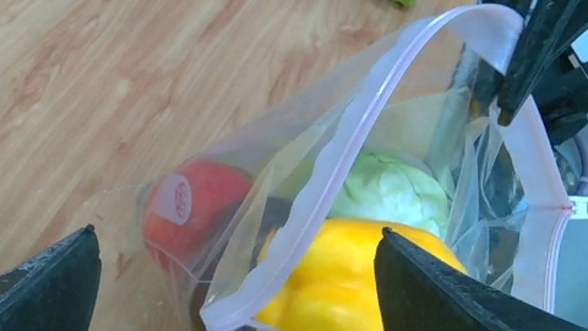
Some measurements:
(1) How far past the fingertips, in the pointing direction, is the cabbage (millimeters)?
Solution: Approx. 41 mm.
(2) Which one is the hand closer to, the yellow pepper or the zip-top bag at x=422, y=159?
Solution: The yellow pepper.
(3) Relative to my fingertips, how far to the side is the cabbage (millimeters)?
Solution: Right by 57 mm.
